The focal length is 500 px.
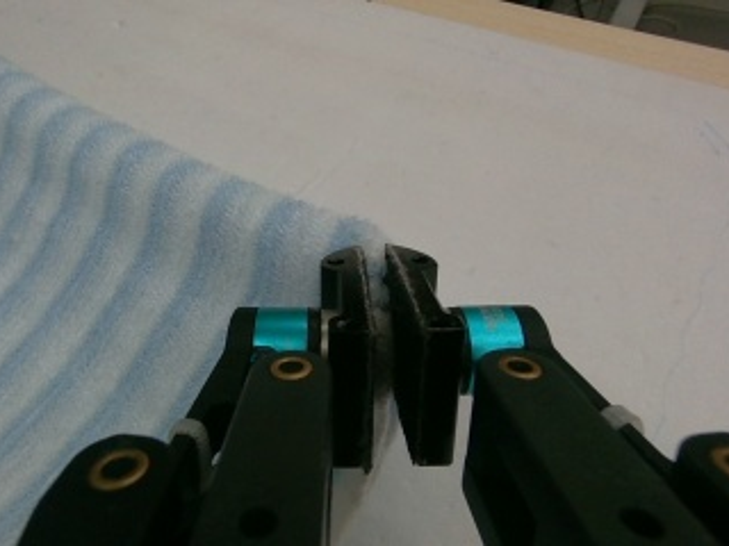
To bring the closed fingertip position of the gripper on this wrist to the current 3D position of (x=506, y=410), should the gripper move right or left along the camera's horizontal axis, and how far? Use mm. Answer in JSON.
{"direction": "right", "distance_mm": 18}

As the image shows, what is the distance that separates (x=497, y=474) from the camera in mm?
67

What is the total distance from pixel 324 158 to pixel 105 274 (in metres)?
0.096

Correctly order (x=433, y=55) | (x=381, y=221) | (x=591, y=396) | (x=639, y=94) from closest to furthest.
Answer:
(x=591, y=396) → (x=381, y=221) → (x=639, y=94) → (x=433, y=55)

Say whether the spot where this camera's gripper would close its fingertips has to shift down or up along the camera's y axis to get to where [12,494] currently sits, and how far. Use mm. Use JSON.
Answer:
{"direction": "down", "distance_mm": 46}

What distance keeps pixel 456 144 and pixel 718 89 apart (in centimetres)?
11.9

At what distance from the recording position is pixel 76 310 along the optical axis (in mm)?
148

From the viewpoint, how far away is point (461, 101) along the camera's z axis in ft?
0.742

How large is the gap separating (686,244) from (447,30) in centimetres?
16.3

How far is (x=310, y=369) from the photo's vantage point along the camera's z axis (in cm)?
6.6

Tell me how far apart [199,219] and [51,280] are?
0.062 metres

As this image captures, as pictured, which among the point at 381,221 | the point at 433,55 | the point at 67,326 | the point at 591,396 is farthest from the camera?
the point at 433,55

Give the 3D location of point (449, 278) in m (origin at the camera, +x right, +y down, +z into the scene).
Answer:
(0.028, 0.002, 0.165)

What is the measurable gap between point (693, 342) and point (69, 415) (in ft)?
0.569

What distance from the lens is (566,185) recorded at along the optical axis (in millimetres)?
191

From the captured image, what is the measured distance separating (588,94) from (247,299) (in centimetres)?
18.2

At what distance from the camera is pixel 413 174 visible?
0.645 ft

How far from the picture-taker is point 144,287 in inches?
5.77

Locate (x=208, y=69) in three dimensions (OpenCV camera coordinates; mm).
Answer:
(-81, -106, 250)

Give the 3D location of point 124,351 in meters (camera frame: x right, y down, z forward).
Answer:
(-0.067, 0.022, 0.133)

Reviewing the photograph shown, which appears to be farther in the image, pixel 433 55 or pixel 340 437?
pixel 433 55

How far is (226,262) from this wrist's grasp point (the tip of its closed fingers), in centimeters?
4.5

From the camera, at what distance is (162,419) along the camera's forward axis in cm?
11.6

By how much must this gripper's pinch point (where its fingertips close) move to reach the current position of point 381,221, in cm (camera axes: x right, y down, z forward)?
(0.7, -2.5, 6.9)

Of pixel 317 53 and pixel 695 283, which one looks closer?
pixel 695 283

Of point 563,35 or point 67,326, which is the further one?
point 563,35

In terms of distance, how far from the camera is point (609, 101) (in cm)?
22.3
